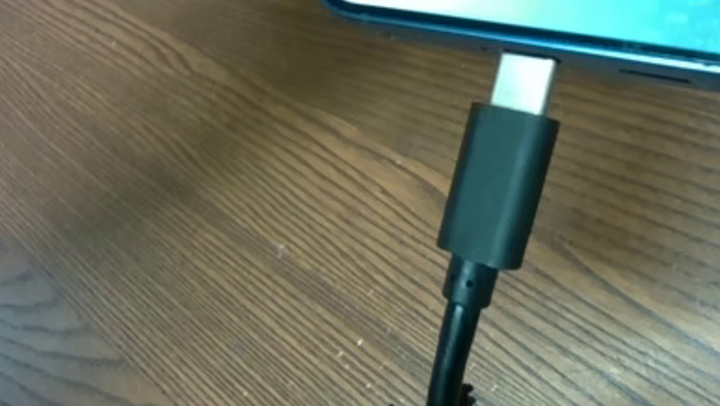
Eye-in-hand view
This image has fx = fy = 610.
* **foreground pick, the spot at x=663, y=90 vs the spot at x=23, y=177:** the spot at x=663, y=90
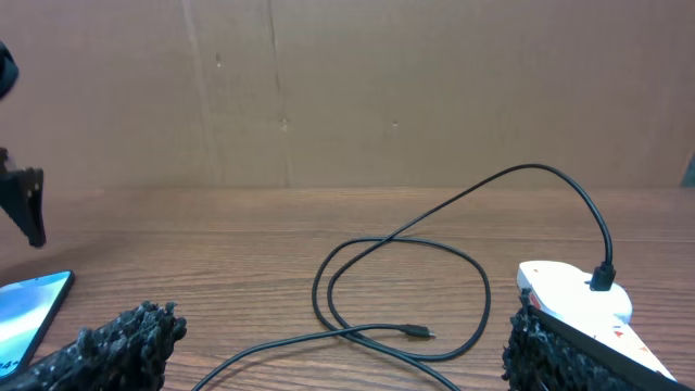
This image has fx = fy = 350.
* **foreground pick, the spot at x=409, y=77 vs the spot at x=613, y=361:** the spot at x=613, y=361
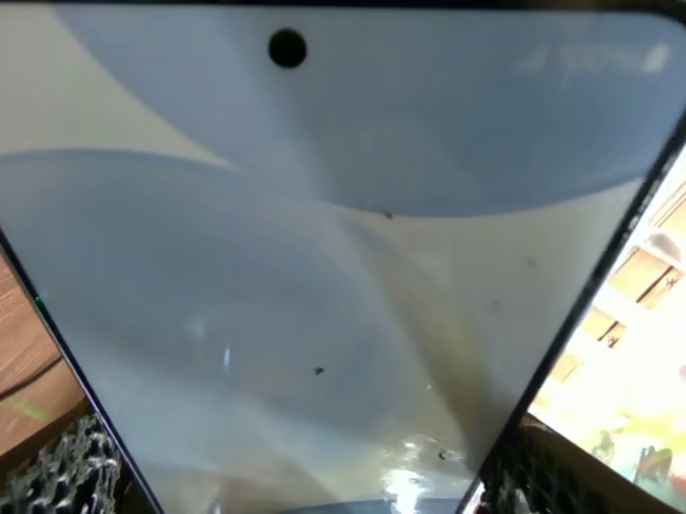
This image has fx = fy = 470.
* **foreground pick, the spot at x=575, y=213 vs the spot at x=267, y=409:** the spot at x=575, y=213
